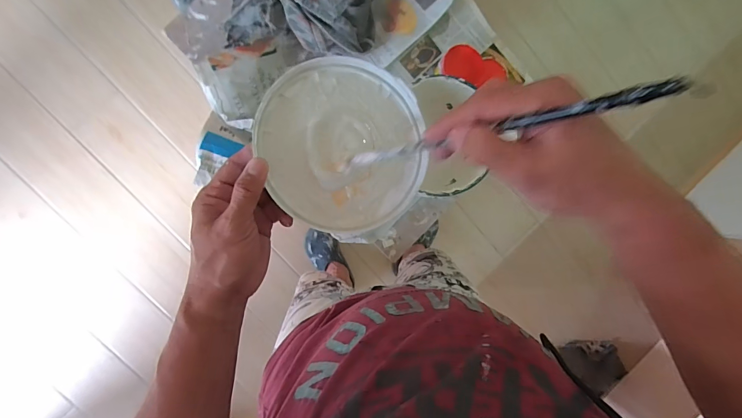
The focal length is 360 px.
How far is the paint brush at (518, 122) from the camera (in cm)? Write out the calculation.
Edges: (348, 161), (690, 83)
Physical span across the line of sight ≈ 25.8 cm
Span in pixels = √((690 - 348)² + (161 - 83)²) = 351 px
Depth = focal length × physical span / span in pixels = 360 × 25.8 / 351 = 26.5 cm
